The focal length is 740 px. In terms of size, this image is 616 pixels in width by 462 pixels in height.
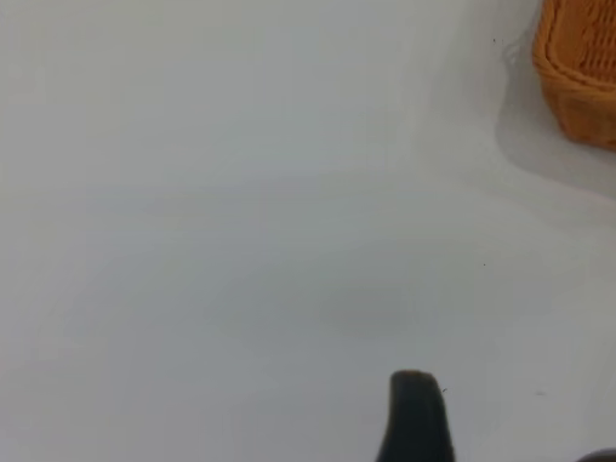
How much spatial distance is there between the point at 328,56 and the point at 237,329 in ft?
0.81

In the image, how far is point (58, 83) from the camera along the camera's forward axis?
0.63m

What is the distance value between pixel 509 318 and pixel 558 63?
171 mm

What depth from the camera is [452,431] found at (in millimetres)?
468

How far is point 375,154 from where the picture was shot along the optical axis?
1.869ft

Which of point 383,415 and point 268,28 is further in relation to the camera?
point 268,28

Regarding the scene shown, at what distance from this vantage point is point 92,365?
508mm

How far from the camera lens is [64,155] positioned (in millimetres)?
592

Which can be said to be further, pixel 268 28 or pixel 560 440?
pixel 268 28

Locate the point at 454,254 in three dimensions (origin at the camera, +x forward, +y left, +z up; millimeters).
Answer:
(526, -104, -16)

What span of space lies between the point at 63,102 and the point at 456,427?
0.40m

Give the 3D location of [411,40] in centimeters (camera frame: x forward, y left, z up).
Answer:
(61.9, -8.6, 15.8)

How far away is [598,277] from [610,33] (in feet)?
0.70

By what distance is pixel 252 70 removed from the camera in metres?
0.62

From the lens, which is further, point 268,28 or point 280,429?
point 268,28

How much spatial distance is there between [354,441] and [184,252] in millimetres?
184

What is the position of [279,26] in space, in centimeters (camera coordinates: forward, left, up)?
(63.8, 2.4, 17.4)

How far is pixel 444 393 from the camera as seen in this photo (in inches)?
18.88

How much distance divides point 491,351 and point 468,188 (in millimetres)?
126

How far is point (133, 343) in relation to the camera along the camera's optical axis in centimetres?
51.3

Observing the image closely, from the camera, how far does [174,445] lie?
1.568ft
